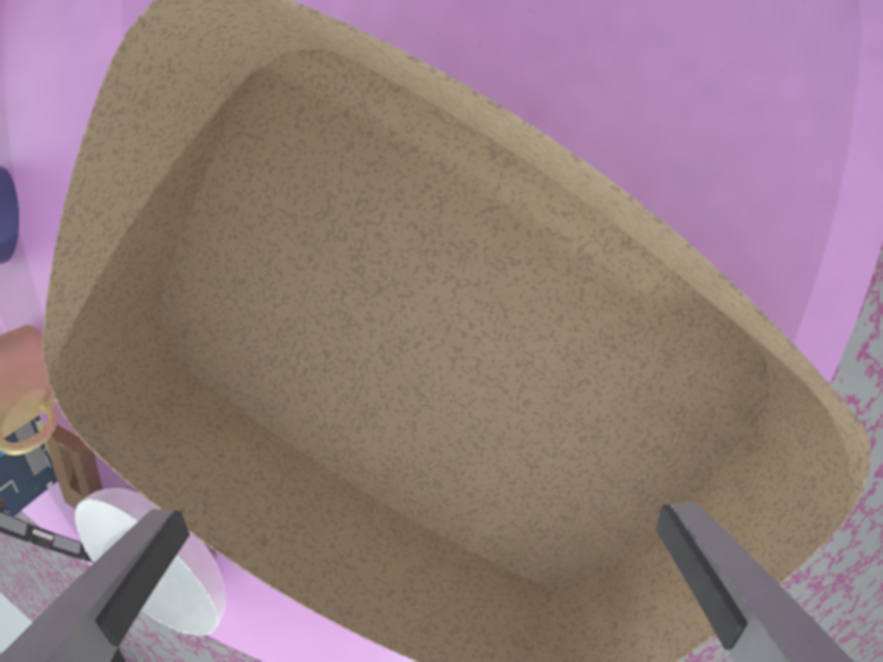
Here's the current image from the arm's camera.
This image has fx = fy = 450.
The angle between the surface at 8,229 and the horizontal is 86 deg.
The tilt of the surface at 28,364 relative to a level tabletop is 89 deg.
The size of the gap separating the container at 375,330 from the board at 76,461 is 17.8 centimetres.
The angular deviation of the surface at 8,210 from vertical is 4 deg.
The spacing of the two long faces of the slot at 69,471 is 2.0 centimetres.
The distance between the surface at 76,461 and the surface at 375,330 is 33.7 centimetres.
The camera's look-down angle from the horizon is 70 deg.
